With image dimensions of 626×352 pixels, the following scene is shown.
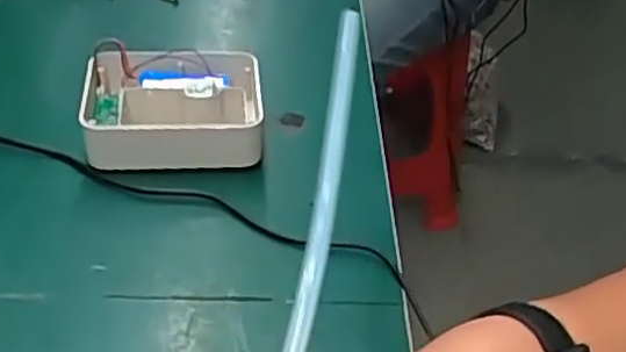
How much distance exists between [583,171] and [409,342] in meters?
1.435

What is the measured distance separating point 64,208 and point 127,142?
6.2 cm

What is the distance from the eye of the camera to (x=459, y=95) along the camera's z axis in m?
1.483

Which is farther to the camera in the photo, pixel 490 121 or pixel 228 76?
pixel 490 121

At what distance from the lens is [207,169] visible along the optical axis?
1.834 feet

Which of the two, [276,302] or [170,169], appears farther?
[170,169]

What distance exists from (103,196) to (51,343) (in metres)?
0.120

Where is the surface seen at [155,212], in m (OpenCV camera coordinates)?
(-0.109, 0.025, 0.529)

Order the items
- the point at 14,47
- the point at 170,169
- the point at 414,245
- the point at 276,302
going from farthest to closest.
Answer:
the point at 414,245, the point at 14,47, the point at 170,169, the point at 276,302

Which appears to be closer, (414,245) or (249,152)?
(249,152)

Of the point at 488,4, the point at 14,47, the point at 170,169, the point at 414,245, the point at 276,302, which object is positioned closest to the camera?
the point at 276,302

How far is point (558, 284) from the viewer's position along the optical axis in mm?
1876

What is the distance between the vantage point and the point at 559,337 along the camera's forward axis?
13.24 inches

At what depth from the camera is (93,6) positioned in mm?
733

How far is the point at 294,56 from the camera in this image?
2.304ft

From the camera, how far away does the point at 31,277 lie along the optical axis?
0.482 m

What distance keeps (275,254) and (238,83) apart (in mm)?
163

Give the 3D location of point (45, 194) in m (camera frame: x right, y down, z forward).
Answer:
(-0.186, 0.013, 0.538)

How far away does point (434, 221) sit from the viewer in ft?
5.333

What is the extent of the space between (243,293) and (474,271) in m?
1.428

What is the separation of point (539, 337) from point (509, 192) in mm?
1499

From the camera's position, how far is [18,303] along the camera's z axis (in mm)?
466

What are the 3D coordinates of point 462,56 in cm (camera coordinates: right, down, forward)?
(27.6, -21.9, 139.4)
